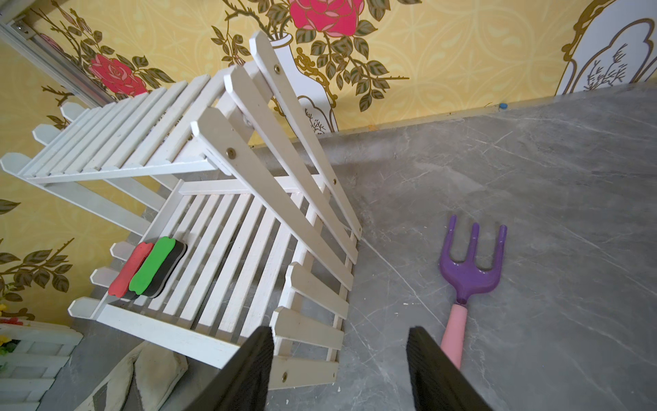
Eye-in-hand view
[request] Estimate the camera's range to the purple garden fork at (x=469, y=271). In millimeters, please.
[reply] 308 mm
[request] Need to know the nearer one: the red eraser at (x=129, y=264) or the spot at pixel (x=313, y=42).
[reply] the red eraser at (x=129, y=264)
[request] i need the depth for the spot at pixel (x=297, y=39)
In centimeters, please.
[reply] 43.4 cm
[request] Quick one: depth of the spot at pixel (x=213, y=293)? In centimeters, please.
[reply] 26.8 cm
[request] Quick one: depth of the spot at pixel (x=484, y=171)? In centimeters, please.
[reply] 38.3 cm
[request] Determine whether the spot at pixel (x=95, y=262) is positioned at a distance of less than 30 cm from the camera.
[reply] no
